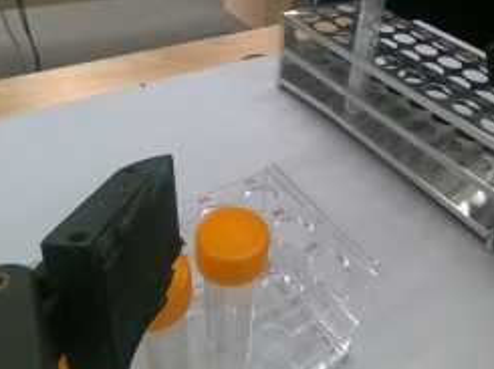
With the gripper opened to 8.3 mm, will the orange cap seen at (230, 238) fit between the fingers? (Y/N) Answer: N.
